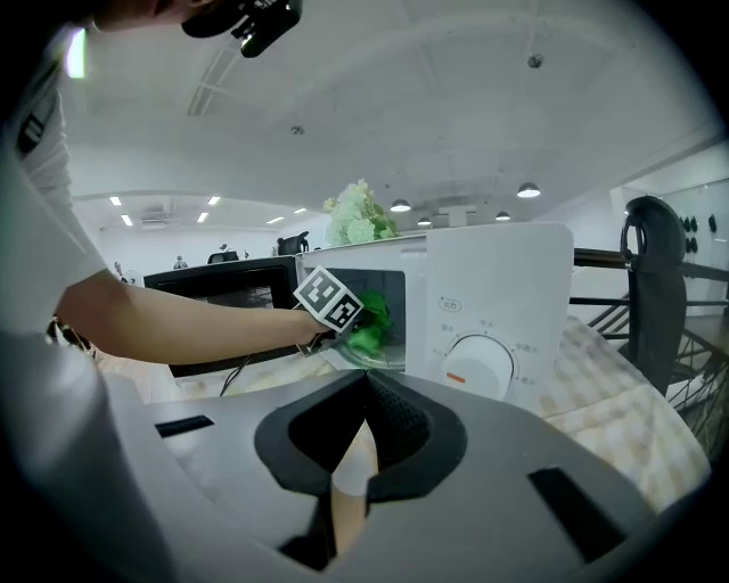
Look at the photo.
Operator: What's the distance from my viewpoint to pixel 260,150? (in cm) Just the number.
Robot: 230.5
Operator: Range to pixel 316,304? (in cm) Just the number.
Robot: 24.8
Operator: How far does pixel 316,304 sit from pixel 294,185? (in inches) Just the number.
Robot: 154.1
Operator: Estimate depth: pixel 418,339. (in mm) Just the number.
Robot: 167
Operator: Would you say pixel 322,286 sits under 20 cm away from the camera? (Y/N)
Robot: N
